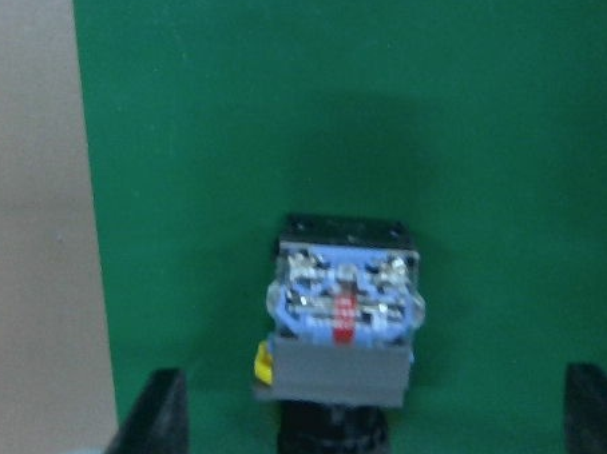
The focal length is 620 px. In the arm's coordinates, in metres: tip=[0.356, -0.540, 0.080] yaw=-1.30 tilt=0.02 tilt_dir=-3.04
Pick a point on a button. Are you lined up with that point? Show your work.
Button: at (342, 322)
Spot straight below the gripper: (373, 384)
Gap right in the picture ~ -0.007 m
Gap up in the picture ~ 0.022 m
Picture right, in the arm's axes = (cos(yaw), sin(yaw)) = (cos(-1.30), sin(-1.30)) = (0.267, -0.964)
Picture up, in the arm's axes = (-sin(yaw), cos(yaw)) = (0.964, 0.267)
Move = gap right * picture right + gap up * picture up = -0.007 * (0.267, -0.964) + 0.022 * (0.964, 0.267) = (0.019, 0.013) m
Goal = tip + move = (0.356, -0.540) + (0.019, 0.013) = (0.375, -0.527) m
Distance to move = sqrt(0.019**2 + 0.013**2) = 0.023 m
Lined up (within 0.02 m)? 0.023 >= 0.02, so no
